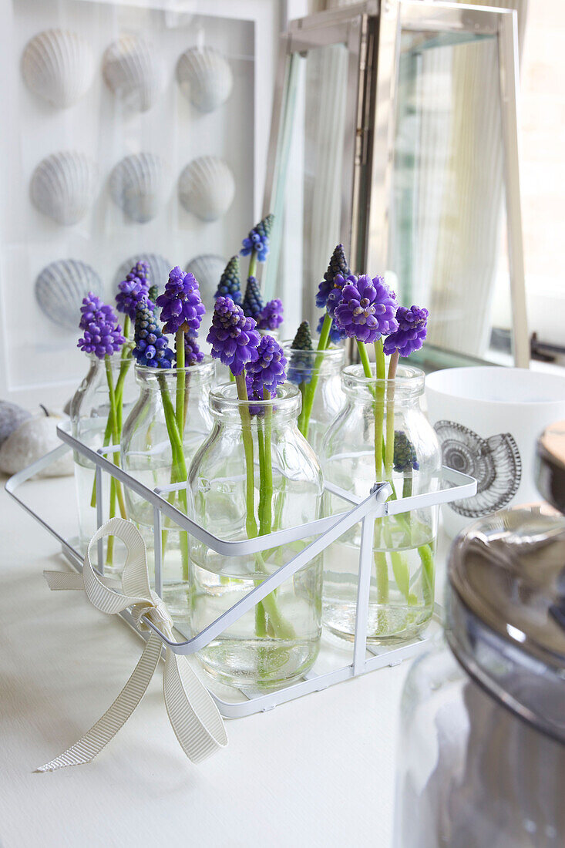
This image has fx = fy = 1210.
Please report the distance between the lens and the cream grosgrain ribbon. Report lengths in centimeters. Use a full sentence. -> By my estimate, the cream grosgrain ribbon is 45.3 cm from the camera.
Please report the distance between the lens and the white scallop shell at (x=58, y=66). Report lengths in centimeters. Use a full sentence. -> By my estimate, the white scallop shell at (x=58, y=66) is 92.2 cm from the camera.
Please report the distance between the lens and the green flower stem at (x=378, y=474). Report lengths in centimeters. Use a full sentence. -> By my estimate, the green flower stem at (x=378, y=474) is 48.5 cm from the camera.
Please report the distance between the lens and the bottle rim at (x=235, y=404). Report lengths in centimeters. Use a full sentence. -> By my estimate, the bottle rim at (x=235, y=404) is 45.0 cm from the camera.
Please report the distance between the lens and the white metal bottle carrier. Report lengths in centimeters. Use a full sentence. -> By my estimate, the white metal bottle carrier is 43.5 cm from the camera.
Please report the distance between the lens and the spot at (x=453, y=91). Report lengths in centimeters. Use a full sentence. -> By my estimate, the spot at (x=453, y=91) is 86.9 cm from the camera.
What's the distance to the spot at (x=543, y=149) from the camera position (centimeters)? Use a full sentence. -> By my estimate, the spot at (x=543, y=149) is 108.1 cm from the camera.
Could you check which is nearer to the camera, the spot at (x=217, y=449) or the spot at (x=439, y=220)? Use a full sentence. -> Looking at the spot at (x=217, y=449) and the spot at (x=439, y=220), what sits nearer the lens is the spot at (x=217, y=449).
